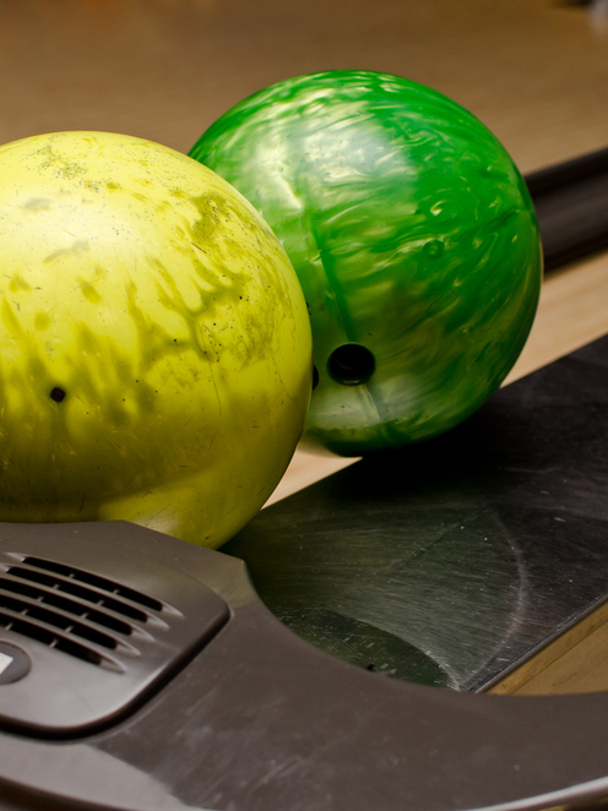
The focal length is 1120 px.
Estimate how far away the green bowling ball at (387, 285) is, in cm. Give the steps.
Edge pixels: (300, 75), (446, 431)
Physical span ≈ 23.5 cm
Apparent span = √((446 − 300)² + (431 − 75)²) = 385 px
Distance = focal length × physical span ÷ apparent span = 1120 × 23.5 ÷ 385 = 68.4 cm
